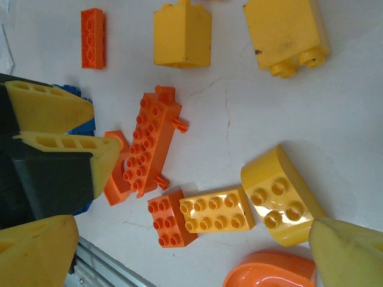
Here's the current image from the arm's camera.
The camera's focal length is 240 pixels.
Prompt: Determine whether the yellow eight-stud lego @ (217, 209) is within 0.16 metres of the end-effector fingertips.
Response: yes

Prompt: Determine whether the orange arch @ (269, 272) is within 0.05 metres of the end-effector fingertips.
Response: no

